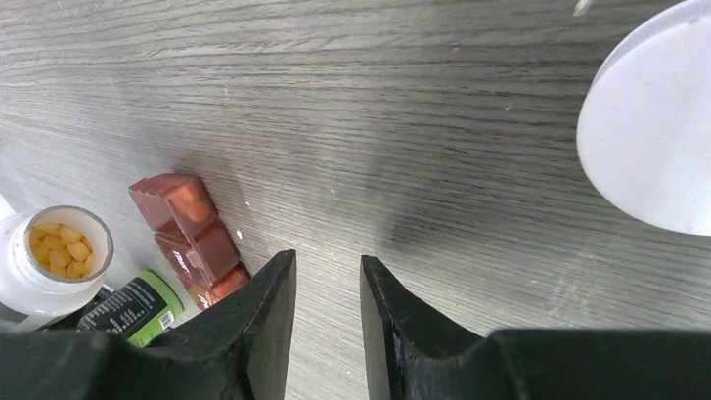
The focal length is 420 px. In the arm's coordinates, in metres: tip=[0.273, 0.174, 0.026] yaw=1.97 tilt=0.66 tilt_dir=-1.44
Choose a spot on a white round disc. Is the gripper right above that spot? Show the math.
White round disc: at (660, 135)
Spot straight below the gripper: (350, 237)
Gap right in the picture: about 0.070 m
Gap up in the picture: about 0.076 m
Picture right, in the arm's axes = (cos(yaw), sin(yaw)) = (cos(1.97), sin(1.97)) = (-0.389, 0.921)
Picture up, in the arm's axes = (-sin(yaw), cos(yaw)) = (-0.921, -0.389)
Move = gap right * picture right + gap up * picture up = 0.070 * (-0.389, 0.921) + 0.076 * (-0.921, -0.389) = (-0.097, 0.035) m
New position = tip + move = (0.273, 0.174) + (-0.097, 0.035) = (0.176, 0.209) m
Length of the move = sqrt((-0.097)^2 + 0.035^2) = 0.103 m
Lined up (within 0.02 m)? 0.103 >= 0.02, so no
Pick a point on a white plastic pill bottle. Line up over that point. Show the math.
White plastic pill bottle: at (15, 295)
Spot straight below the gripper: (350, 237)
Gap right in the picture: about -0.105 m
Gap up in the picture: about -0.026 m
Picture right, in the arm's axes = (cos(yaw), sin(yaw)) = (cos(1.97), sin(1.97)) = (-0.389, 0.921)
Picture up, in the arm's axes = (-sin(yaw), cos(yaw)) = (-0.921, -0.389)
Move = gap right * picture right + gap up * picture up = -0.105 * (-0.389, 0.921) + (-0.026) * (-0.921, -0.389) = (0.065, -0.087) m
New position = tip + move = (0.273, 0.174) + (0.065, -0.087) = (0.338, 0.087) m
Length of the move = sqrt(0.065^2 + (-0.087)^2) = 0.109 m
Lined up before moving (within 0.02 m)? 0.109 >= 0.02, so no
